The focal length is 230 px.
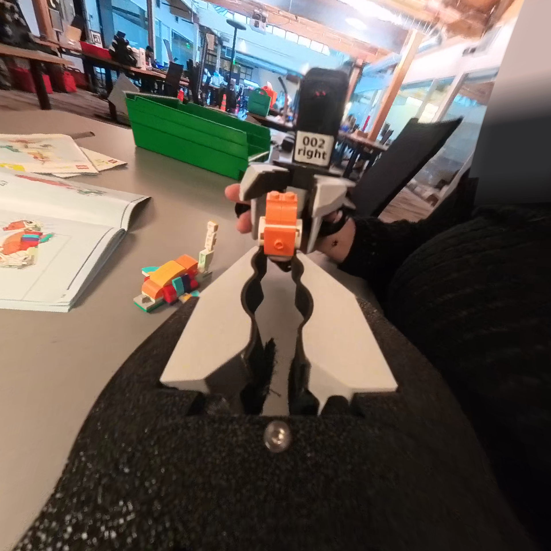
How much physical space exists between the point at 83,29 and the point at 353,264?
6.778 meters

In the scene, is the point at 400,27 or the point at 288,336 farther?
the point at 400,27

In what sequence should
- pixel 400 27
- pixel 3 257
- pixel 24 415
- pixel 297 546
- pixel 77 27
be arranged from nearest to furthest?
1. pixel 297 546
2. pixel 24 415
3. pixel 3 257
4. pixel 77 27
5. pixel 400 27

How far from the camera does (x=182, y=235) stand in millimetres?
306

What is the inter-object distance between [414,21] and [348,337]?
658.2 cm

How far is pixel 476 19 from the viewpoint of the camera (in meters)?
4.150

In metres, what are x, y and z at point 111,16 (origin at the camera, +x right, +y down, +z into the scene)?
(-3.228, -5.094, 4.542)

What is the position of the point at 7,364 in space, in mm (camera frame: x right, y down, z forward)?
(-166, 55, 143)

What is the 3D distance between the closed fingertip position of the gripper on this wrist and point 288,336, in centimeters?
10.0

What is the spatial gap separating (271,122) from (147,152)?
12.069 ft

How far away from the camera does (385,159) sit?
3.413 ft

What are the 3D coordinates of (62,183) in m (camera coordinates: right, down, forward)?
(-0.271, -0.117, 0.294)

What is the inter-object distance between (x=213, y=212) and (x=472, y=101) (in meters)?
6.493

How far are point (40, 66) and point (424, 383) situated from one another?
4.023 metres

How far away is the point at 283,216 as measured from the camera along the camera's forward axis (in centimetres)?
12.0

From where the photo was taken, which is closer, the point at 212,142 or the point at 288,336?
the point at 288,336

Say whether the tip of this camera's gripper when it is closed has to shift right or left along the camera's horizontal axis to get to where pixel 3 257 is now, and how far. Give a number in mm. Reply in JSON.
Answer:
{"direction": "left", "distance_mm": 227}

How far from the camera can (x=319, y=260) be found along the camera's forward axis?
0.351m

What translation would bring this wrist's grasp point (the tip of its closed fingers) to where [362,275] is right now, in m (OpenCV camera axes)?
(0.126, 0.015, 0.185)

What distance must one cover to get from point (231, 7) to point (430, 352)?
729.0 centimetres

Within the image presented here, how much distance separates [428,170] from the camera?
14.827 feet

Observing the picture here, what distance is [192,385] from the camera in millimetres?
64

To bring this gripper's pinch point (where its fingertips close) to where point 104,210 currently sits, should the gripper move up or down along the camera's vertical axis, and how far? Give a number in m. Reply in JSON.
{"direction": "up", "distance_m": 0.063}

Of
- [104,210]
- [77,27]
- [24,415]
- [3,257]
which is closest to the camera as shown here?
[24,415]

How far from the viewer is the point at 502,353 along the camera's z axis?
5.23 inches

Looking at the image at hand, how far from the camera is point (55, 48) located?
12.290ft

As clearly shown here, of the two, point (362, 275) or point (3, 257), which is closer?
point (3, 257)
